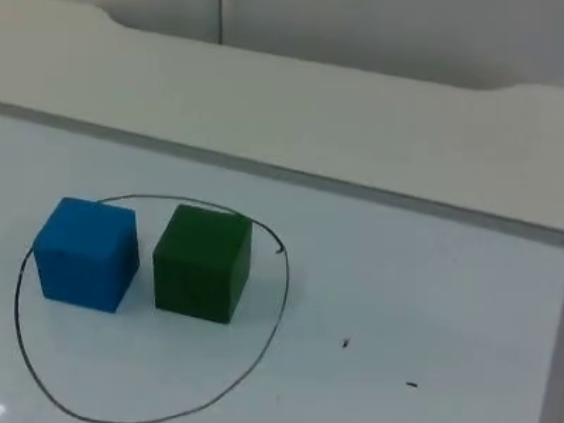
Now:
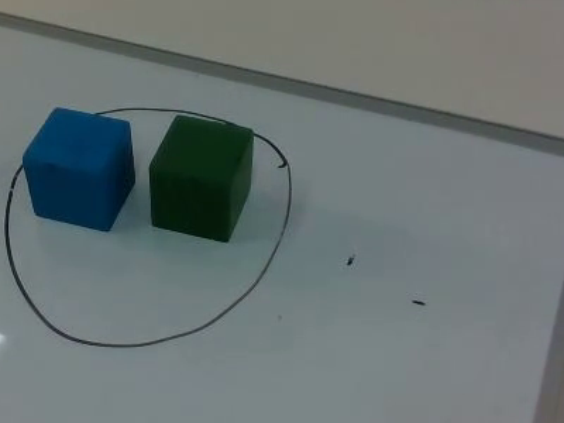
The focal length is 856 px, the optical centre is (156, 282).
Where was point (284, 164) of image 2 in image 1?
[281, 249]
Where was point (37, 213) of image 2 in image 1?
[46, 295]
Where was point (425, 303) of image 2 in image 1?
[416, 385]
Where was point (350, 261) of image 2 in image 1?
[345, 343]
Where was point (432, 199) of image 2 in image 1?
[423, 284]
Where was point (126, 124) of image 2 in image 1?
[131, 213]
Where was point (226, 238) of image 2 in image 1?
[226, 321]
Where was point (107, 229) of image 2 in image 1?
[113, 310]
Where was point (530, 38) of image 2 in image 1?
[514, 132]
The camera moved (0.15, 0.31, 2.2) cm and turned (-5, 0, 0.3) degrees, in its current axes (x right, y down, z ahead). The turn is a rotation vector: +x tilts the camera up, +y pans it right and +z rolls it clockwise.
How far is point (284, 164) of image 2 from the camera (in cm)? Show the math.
Match in image 1: (281, 249)
Lens distortion: small
With the camera's turn undone = (281, 249) rotated by (5, 0, -0.3) degrees = (282, 173)
Disparity in y = 173 - 164 = 9 px, too small to triangulate
Depth by eye: about 55.8 cm
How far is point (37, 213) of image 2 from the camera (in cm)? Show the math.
Match in image 1: (46, 295)
Lens distortion: small
With the camera's turn undone = (46, 295) rotated by (5, 0, -0.3) degrees = (46, 221)
Disparity in x = 46 - 37 = 9 px, too small to triangulate
Depth by eye: about 52.6 cm
